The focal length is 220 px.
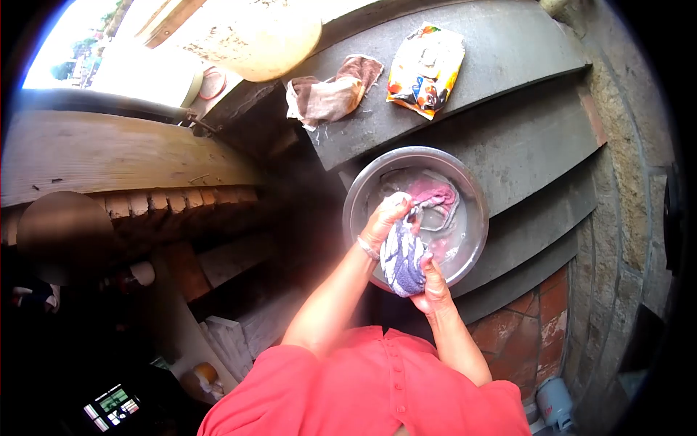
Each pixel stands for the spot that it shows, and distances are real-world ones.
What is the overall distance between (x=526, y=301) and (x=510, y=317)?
0.448 feet

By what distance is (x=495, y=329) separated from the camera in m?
0.97

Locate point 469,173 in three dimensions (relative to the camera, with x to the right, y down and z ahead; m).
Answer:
(0.289, -0.098, 0.434)

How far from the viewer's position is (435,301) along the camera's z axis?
33.7 centimetres

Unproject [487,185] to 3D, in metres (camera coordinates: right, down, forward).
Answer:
(0.405, -0.088, 0.512)

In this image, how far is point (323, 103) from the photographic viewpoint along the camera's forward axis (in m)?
0.44

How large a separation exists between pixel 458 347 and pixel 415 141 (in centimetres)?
51.2

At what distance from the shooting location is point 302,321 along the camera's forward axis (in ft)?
1.10

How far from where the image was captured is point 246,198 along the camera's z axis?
0.70 metres

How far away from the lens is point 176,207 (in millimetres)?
417

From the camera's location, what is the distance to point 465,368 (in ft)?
0.91

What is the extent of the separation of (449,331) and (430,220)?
29.4 cm

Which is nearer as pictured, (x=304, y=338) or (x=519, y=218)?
(x=304, y=338)

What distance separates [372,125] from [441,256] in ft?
1.21

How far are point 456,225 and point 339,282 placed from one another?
1.142ft

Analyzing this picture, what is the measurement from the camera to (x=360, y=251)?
380 mm

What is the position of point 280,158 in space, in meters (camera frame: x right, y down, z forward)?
(-0.230, -0.229, 0.828)

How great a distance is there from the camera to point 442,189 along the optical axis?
20.04 inches

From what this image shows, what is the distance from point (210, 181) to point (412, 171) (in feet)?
1.74
